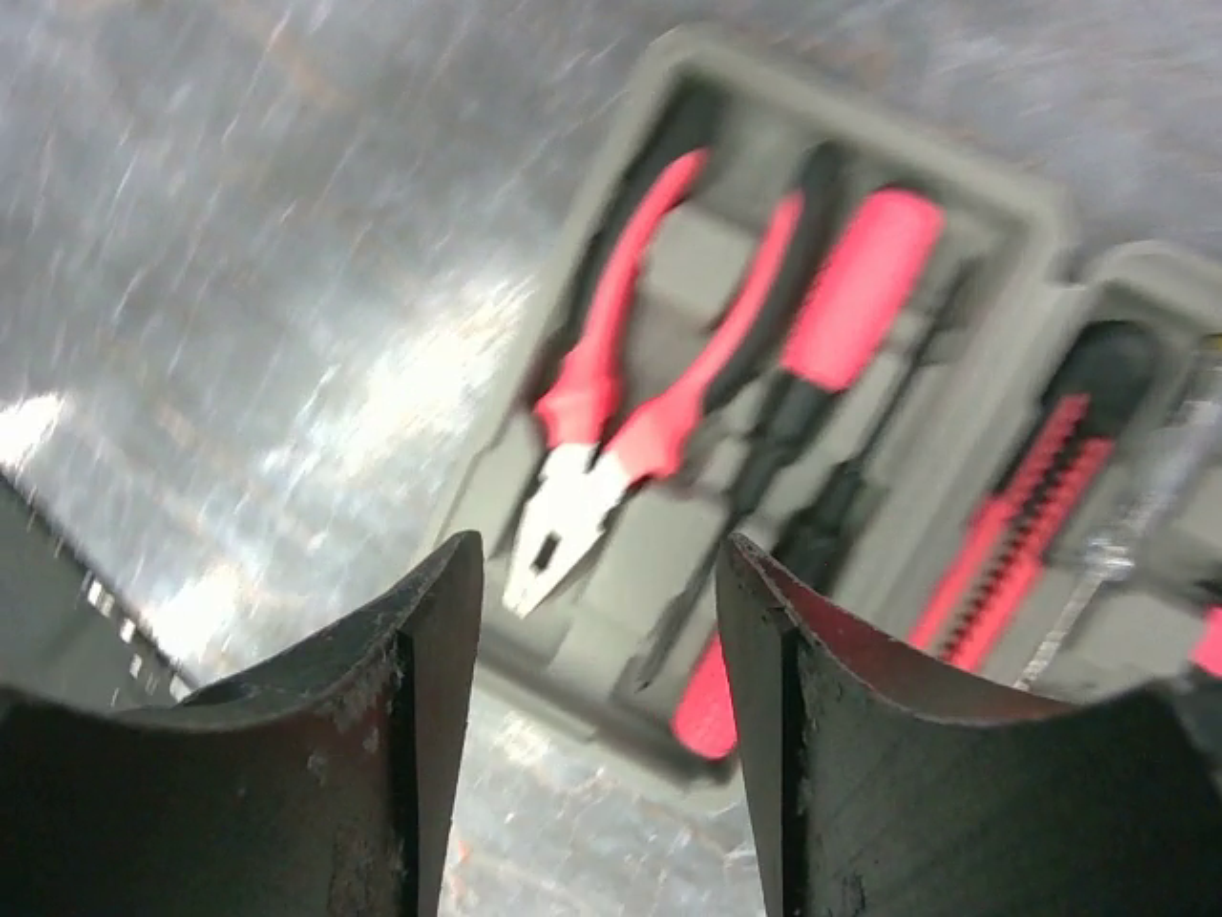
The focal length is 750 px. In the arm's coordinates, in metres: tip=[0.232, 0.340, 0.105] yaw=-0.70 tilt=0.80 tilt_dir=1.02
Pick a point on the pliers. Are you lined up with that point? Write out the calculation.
Pliers: at (611, 402)
Where the gripper would land if lowered straight down: (634, 497)
Offset right in the image ~ -0.007 m
Offset up in the image ~ 0.028 m
Image right, in the arm's axes = (cos(yaw), sin(yaw)) = (cos(-0.70), sin(-0.70)) = (0.765, -0.644)
Image up, in the arm's axes = (-sin(yaw), cos(yaw)) = (0.644, 0.765)
Move = offset right * image right + offset up * image up = -0.007 * (0.765, -0.644) + 0.028 * (0.644, 0.765) = (0.013, 0.026) m
Target = tip + move = (0.232, 0.340) + (0.013, 0.026) = (0.245, 0.366) m
Length of the move = sqrt(0.013**2 + 0.026**2) = 0.029 m
Lined up (within 0.02 m)? 0.029 >= 0.02, so no
